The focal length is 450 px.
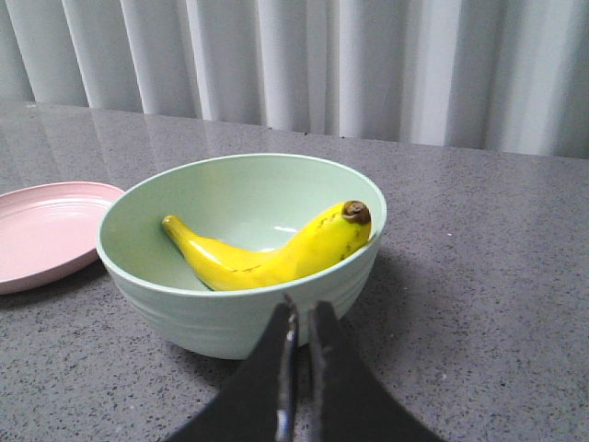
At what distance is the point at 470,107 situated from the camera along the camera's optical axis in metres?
0.652

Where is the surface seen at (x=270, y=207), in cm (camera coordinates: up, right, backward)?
(0.3, -2.5, -40.8)

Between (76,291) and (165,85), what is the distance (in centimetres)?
56.1

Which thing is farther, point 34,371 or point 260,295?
point 34,371

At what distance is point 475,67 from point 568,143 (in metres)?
0.163

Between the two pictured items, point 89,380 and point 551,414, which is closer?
point 551,414

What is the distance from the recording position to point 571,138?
617 millimetres

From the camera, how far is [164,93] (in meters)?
0.869

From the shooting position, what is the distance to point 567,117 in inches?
23.75

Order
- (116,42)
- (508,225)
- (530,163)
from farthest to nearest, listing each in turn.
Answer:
(116,42), (530,163), (508,225)

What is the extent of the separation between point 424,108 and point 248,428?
66.9cm

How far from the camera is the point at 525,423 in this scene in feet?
0.878

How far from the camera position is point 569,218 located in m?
0.474

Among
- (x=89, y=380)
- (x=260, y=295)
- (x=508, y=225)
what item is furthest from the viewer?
(x=508, y=225)

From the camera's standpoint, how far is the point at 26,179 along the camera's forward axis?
63.0 centimetres

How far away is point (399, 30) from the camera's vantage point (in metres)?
0.649

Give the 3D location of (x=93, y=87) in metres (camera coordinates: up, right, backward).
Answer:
(0.252, -0.415, -0.920)

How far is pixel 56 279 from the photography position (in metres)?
0.392

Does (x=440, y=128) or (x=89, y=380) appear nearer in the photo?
(x=89, y=380)

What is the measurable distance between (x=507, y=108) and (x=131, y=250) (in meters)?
0.546

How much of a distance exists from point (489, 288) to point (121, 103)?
31.71 inches

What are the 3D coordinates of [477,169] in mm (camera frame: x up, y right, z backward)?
(54, 235, -594)

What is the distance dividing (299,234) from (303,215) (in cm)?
10.1
